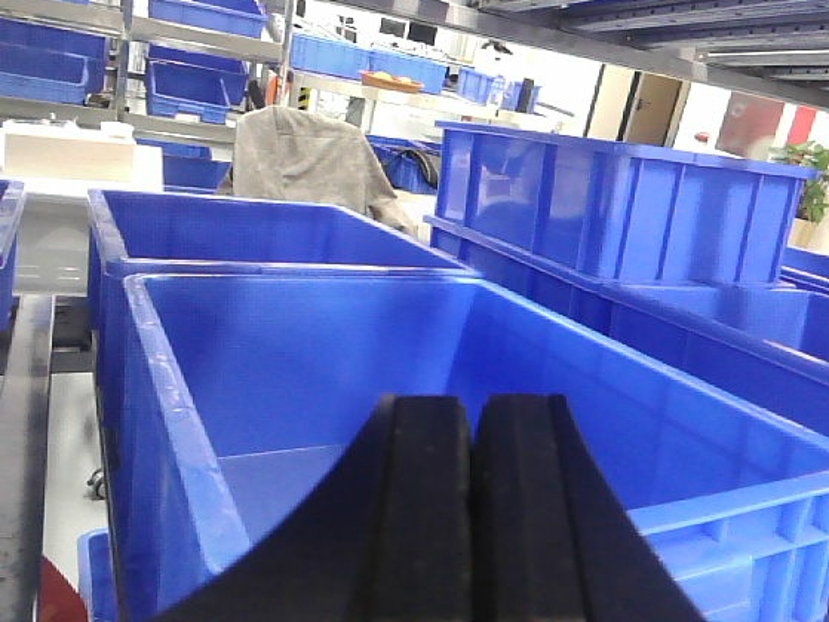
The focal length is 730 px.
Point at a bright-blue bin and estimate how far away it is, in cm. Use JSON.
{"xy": [611, 210], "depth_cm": 83.4}
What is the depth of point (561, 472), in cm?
9.8
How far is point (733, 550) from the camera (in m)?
0.328
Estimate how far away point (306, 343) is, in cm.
66.0
